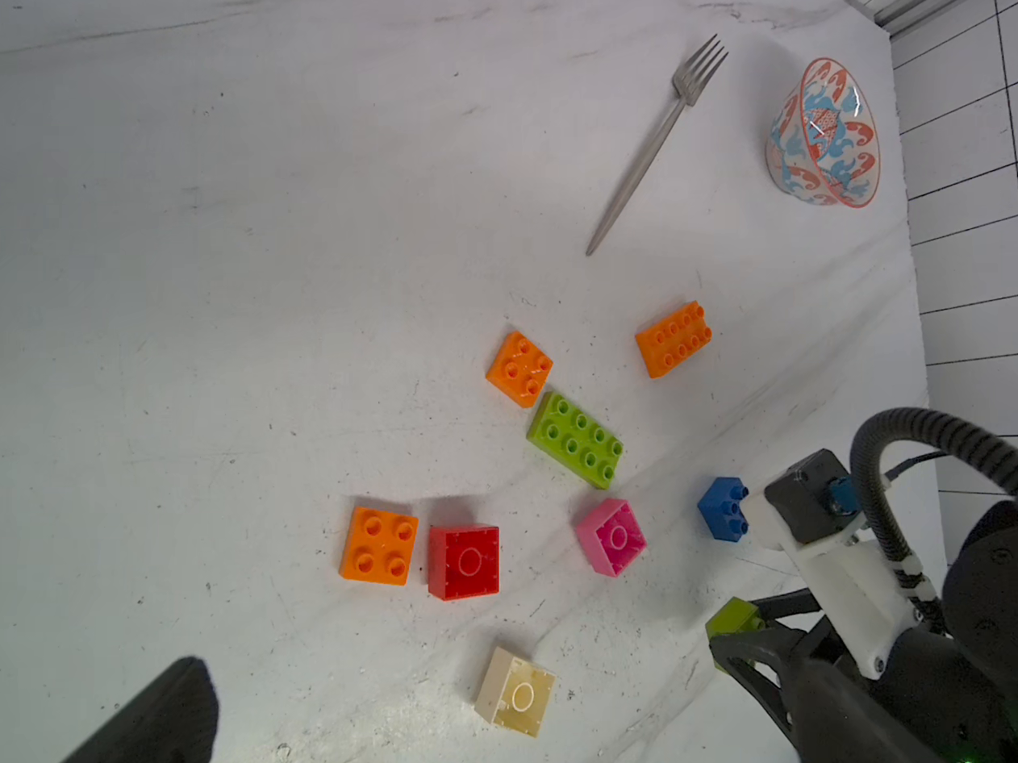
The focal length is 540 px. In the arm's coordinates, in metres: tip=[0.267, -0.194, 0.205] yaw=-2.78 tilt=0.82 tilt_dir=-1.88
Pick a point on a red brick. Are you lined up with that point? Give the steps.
Red brick: pixel (463, 560)
Where the gripper would land if it went straight down: (281, 548)
Gap right in the picture ≈ 0.087 m
Gap up in the picture ≈ -0.010 m
Picture right, in the arm's axes = (cos(yaw), sin(yaw)) = (cos(-2.78), sin(-2.78)) = (-0.935, -0.354)
Picture up, in the arm's axes = (-sin(yaw), cos(yaw)) = (0.354, -0.935)
Move = gap right × picture right + gap up × picture up = 0.087 × (-0.935, -0.354) + (-0.010) × (0.354, -0.935) = (-0.085, -0.021) m
Goal = tip + move = (0.267, -0.194) + (-0.085, -0.021) = (0.182, -0.215) m
Distance to move = √((-0.085)² + (-0.021)²) = 0.088 m
Lined up (within 0.02 m)? 0.088 ≥ 0.02, so no
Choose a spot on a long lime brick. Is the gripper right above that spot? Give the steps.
Long lime brick: pixel (576, 439)
Where the gripper would land if it went straight down: (281, 548)
Gap right in the picture ≈ 0.164 m
Gap up in the picture ≈ 0.049 m
Picture right, in the arm's axes = (cos(yaw), sin(yaw)) = (cos(-2.78), sin(-2.78)) = (-0.935, -0.354)
Picture up, in the arm's axes = (-sin(yaw), cos(yaw)) = (0.354, -0.935)
Move = gap right × picture right + gap up × picture up = 0.164 × (-0.935, -0.354) + 0.049 × (0.354, -0.935) = (-0.136, -0.104) m
Goal = tip + move = (0.267, -0.194) + (-0.136, -0.104) = (0.131, -0.298) m
Distance to move = √((-0.136)² + (-0.104)²) = 0.171 m
Lined up (within 0.02 m)? 0.171 ≥ 0.02, so no
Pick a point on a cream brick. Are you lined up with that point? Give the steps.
Cream brick: pixel (515, 690)
Where the gripper would land if it went straight down: (281, 548)
Gap right in the picture ≈ 0.115 m
Gap up in the picture ≈ -0.074 m
Picture right, in the arm's axes = (cos(yaw), sin(yaw)) = (cos(-2.78), sin(-2.78)) = (-0.935, -0.354)
Picture up, in the arm's axes = (-sin(yaw), cos(yaw)) = (0.354, -0.935)
Move = gap right × picture right + gap up × picture up = 0.115 × (-0.935, -0.354) + (-0.074) × (0.354, -0.935) = (-0.134, 0.028) m
Goal = tip + move = (0.267, -0.194) + (-0.134, 0.028) = (0.133, -0.166) m
Distance to move = √((-0.134)² + 0.028²) = 0.137 m
Lined up (within 0.02 m)? 0.137 ≥ 0.02, so no
